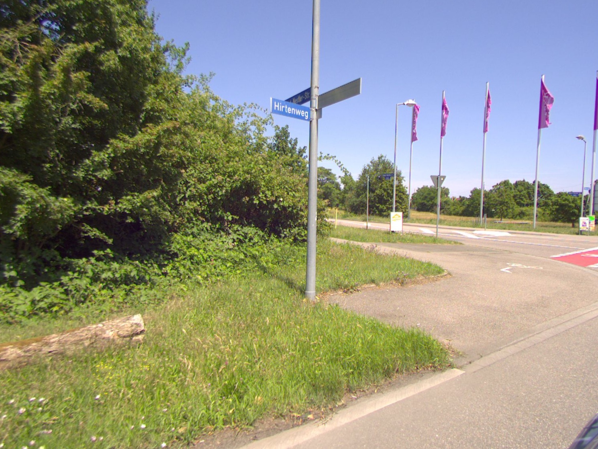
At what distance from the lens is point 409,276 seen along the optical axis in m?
7.87

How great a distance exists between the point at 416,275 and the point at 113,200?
5.88 m

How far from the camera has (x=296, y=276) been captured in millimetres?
7363

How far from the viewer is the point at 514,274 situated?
906 centimetres

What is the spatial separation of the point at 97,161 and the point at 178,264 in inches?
94.7

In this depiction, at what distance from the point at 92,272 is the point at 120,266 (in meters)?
0.62

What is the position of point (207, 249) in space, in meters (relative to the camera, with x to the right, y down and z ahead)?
(-2.29, 0.60, 9.88)

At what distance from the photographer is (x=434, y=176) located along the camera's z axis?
18.9m

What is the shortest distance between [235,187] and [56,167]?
4560 mm

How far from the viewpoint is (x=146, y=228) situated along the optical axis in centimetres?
1051

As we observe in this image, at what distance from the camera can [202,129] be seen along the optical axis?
43.9ft

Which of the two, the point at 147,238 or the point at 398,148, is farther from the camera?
the point at 398,148

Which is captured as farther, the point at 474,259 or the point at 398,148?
the point at 398,148

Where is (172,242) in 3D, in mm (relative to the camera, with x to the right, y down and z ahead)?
(-2914, 387, 9097)

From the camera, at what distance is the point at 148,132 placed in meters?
7.07

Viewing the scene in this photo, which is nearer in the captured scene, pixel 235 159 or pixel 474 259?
pixel 235 159

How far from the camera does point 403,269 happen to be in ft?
27.3

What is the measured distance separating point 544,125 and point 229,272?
33.0m

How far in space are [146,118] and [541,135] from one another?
33348mm

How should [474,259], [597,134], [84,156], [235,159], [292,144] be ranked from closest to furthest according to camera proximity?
1. [84,156]
2. [235,159]
3. [474,259]
4. [292,144]
5. [597,134]

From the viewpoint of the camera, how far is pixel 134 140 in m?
6.70

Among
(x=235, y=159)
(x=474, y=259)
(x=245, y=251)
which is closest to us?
(x=245, y=251)

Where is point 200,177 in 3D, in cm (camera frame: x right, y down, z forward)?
(-282, -130, 1124)
